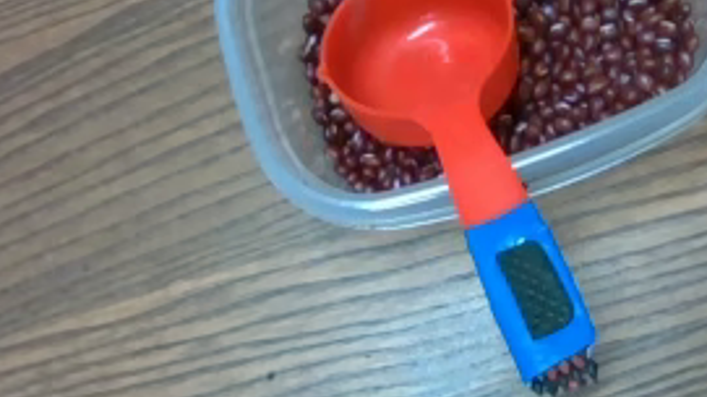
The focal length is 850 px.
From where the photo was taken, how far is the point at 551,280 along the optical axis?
219 mm

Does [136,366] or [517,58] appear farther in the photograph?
[136,366]

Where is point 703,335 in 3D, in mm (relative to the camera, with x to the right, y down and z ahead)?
(125, 49, 289)

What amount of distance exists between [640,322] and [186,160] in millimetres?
188

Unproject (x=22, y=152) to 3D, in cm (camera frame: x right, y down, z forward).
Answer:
(-13.4, -1.8, 36.9)

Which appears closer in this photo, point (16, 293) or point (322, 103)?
point (322, 103)

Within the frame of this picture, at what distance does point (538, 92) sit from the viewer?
0.293 meters

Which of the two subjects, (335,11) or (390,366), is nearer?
(335,11)

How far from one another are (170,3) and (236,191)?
0.086 m

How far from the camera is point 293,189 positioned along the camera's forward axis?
259 millimetres

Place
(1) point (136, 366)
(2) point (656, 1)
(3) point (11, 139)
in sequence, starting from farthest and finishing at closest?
(3) point (11, 139) > (1) point (136, 366) > (2) point (656, 1)

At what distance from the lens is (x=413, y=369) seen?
312 millimetres

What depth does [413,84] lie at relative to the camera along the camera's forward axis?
299 mm

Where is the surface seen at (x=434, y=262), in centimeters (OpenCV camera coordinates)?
(3.1, 2.4, 31.8)

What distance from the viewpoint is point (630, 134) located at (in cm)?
24.0

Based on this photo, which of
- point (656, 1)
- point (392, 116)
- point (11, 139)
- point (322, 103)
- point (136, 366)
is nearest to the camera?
point (392, 116)

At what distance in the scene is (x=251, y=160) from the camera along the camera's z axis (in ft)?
1.128

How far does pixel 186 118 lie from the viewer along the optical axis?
354mm

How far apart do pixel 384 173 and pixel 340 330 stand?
64mm

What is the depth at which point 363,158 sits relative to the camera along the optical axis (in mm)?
305

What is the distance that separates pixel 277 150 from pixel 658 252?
14.2cm

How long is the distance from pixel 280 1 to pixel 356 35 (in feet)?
0.091

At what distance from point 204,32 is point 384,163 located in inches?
4.21
